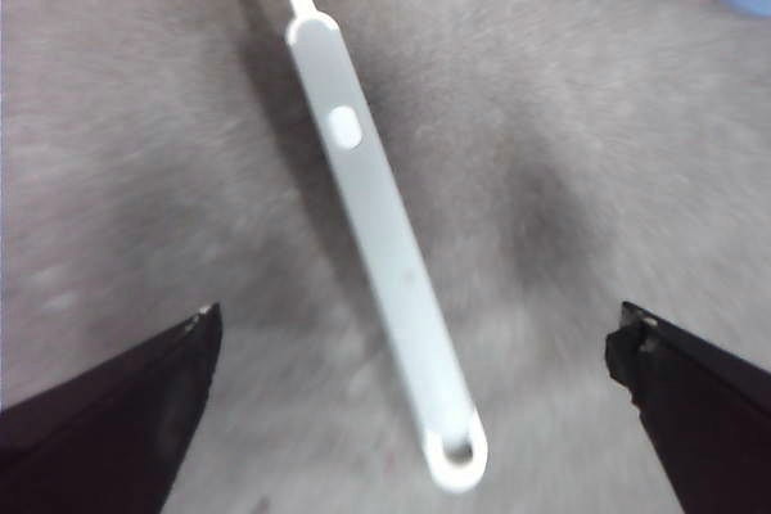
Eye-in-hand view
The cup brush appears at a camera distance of 0.198 m.
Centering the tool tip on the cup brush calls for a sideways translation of 0.017 m to the left.
